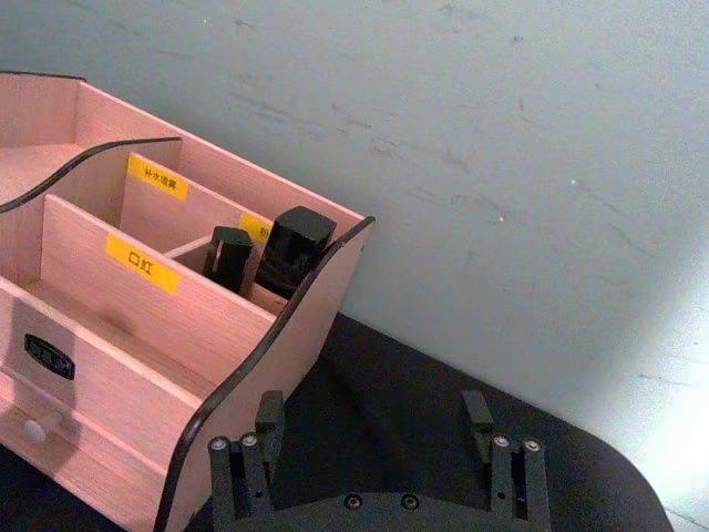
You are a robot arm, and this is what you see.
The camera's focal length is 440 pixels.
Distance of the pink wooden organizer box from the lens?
About 18.6 centimeters.

